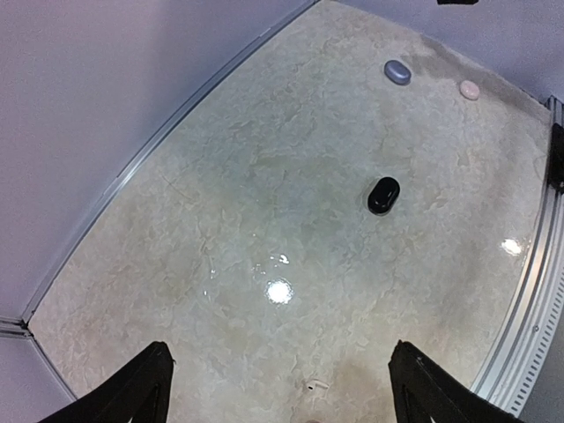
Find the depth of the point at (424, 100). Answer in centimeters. 54.7
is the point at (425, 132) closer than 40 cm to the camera No
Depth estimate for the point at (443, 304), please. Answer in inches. 15.7
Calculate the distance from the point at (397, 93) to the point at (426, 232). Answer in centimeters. 29.6
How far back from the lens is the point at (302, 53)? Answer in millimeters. 622
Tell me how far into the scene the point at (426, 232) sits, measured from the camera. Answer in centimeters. 44.6
